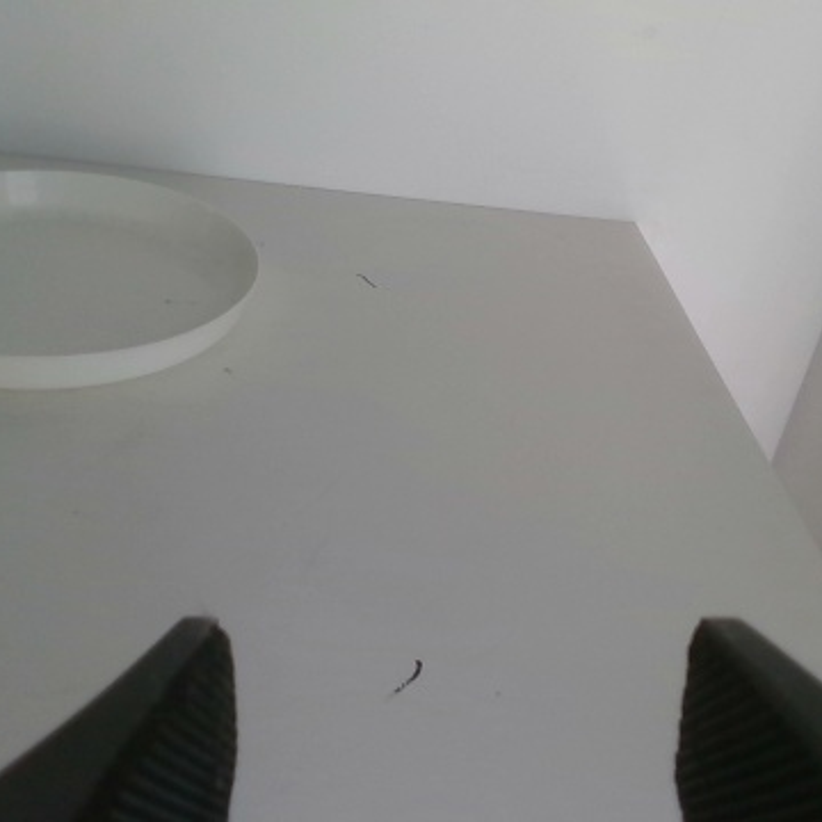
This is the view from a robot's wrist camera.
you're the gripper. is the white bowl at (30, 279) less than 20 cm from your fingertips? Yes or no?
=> no
